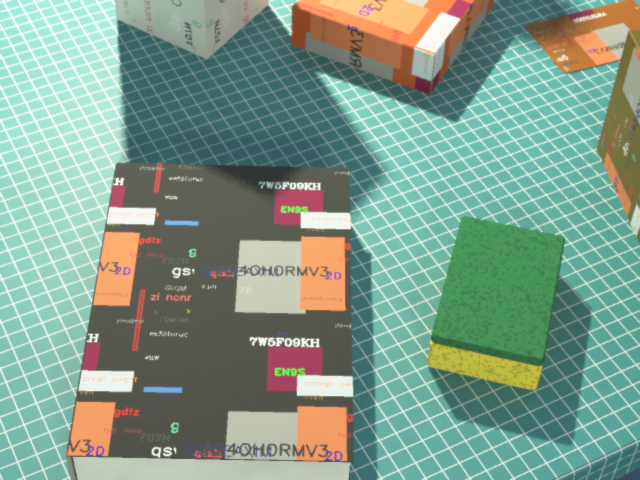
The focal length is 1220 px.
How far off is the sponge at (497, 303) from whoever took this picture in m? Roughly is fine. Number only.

0.63

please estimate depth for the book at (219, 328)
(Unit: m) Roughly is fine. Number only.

0.60

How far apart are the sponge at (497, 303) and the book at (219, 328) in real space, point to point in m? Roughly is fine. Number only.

0.14

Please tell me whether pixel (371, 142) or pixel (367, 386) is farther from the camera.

pixel (371, 142)

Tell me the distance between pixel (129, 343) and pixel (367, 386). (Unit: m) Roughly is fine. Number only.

0.12

